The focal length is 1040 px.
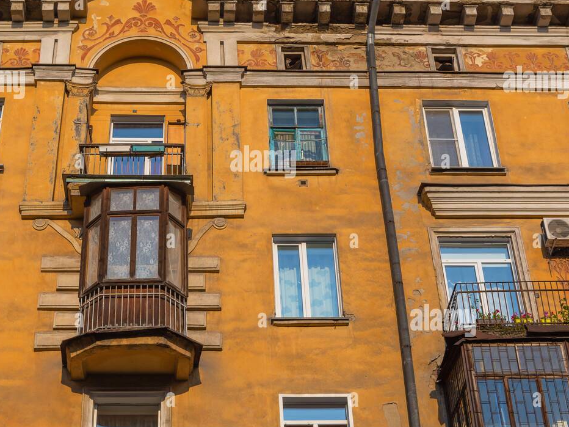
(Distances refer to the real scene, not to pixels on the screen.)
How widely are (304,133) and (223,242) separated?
8.60 feet

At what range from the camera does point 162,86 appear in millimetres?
17465

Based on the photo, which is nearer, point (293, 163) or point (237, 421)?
point (237, 421)

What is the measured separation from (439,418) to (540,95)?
251 inches

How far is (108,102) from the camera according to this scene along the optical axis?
1710 cm

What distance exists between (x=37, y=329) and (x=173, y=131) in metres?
4.36

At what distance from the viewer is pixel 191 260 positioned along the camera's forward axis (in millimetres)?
14869

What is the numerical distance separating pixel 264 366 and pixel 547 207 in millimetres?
5127

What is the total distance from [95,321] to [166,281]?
1.09m

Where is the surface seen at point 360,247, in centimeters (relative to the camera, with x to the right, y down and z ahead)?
(111, 49, 1524)

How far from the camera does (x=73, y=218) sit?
1523cm

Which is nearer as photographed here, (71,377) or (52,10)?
(71,377)

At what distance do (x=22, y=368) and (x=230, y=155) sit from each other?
4.63 metres

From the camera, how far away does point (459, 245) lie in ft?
50.8

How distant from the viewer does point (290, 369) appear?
1389 cm

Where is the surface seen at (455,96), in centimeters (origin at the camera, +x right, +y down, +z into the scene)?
(283, -194, 1726)

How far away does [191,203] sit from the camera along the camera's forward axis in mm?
15343

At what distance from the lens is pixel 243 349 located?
46.2 feet

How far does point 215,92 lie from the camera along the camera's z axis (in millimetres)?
16832

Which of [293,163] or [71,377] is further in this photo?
[293,163]

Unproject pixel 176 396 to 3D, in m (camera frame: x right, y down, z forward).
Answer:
(-1.40, 2.39, 13.57)
